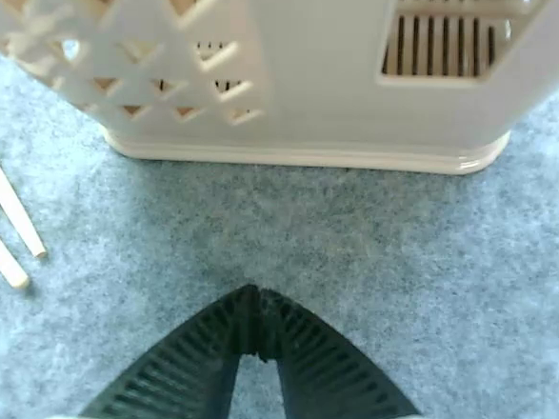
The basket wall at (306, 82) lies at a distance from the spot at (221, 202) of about 7 cm.
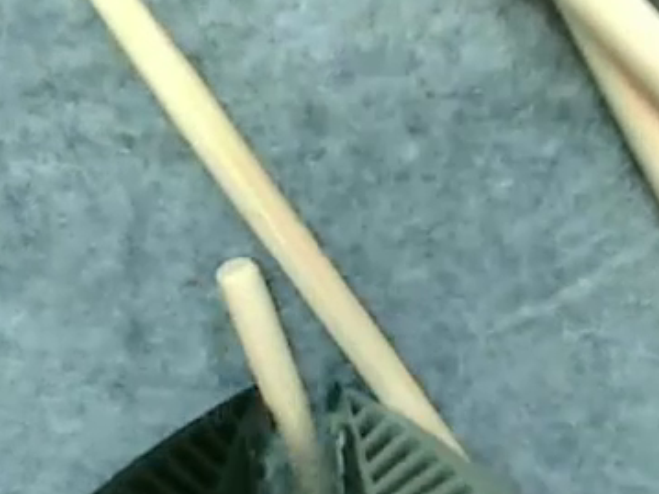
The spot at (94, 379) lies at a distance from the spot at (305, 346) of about 3 cm.
